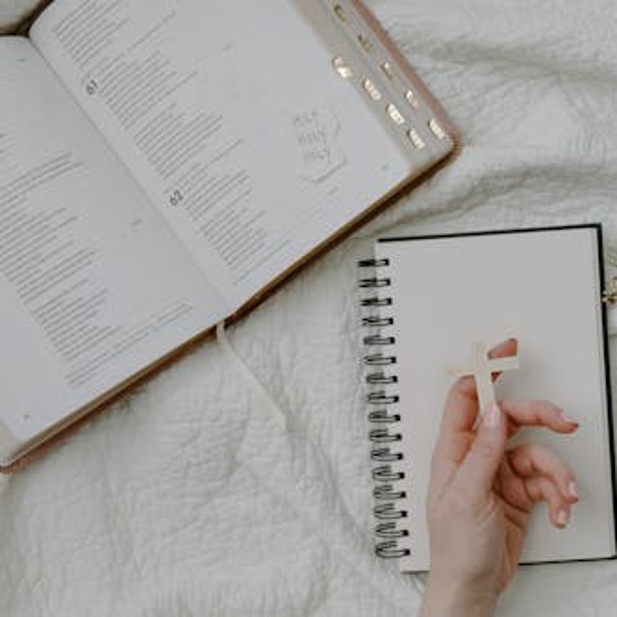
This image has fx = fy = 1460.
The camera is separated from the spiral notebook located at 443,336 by 0.903 metres.
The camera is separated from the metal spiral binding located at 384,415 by 0.907 metres.
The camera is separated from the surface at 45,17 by 0.894 metres.
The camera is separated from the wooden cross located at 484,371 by 0.858 metres.
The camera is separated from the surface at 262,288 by 0.891 metres.
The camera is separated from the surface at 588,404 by 0.901 metres.
